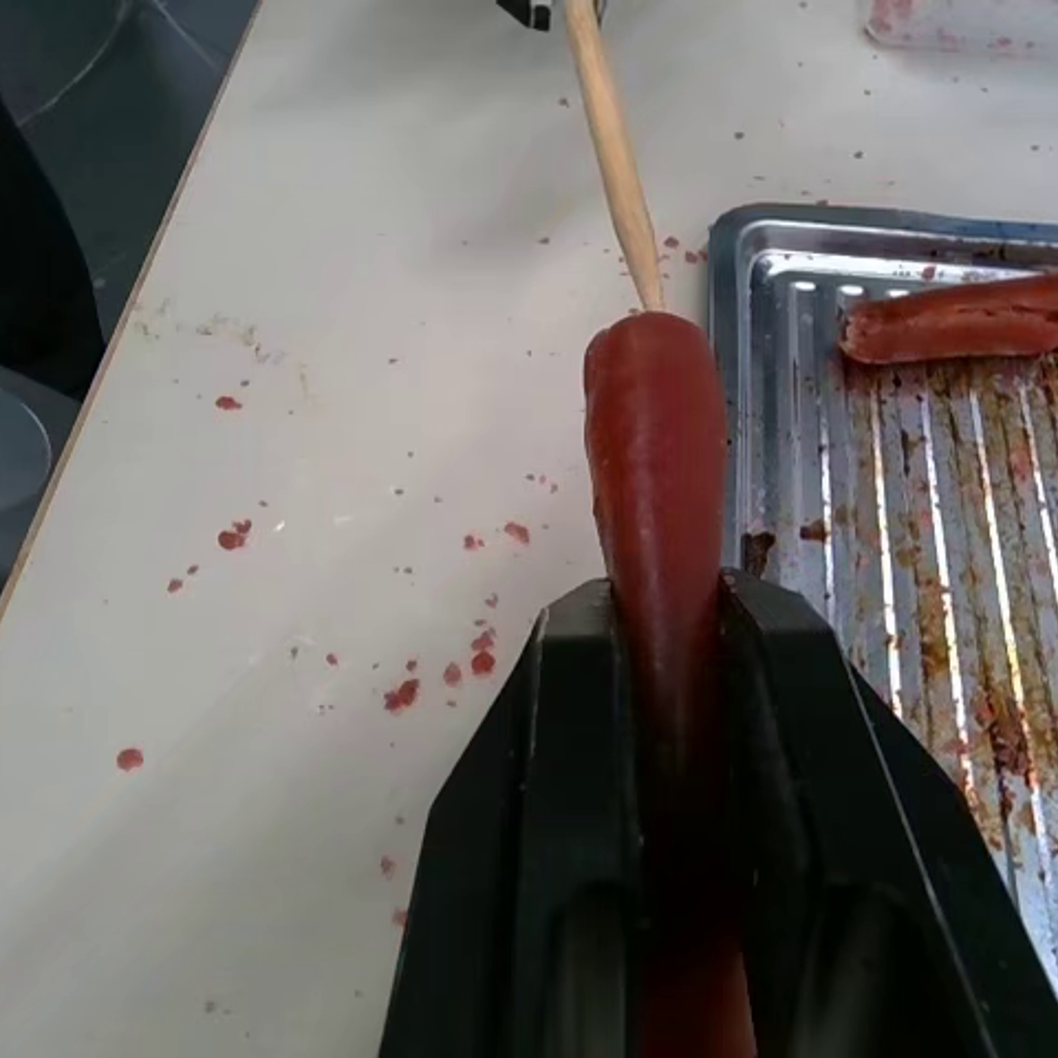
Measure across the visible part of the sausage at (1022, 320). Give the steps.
True size ≈ 1.8 cm
Edges: (1017, 280), (1028, 356)
Apparent size = sqrt((1028 - 1017)^2 + (356 - 280)^2) = 77 px
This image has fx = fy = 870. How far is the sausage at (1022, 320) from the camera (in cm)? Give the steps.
Depth = focal length * true size / apparent size = 870 * 1.8 / 77 = 20.3 cm
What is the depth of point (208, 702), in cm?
16.6
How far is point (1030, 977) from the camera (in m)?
0.054
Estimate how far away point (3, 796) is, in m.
0.152
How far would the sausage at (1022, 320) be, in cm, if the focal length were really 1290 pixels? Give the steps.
Depth = focal length * true size / apparent size = 1290 * 1.8 / 77 = 30.2 cm
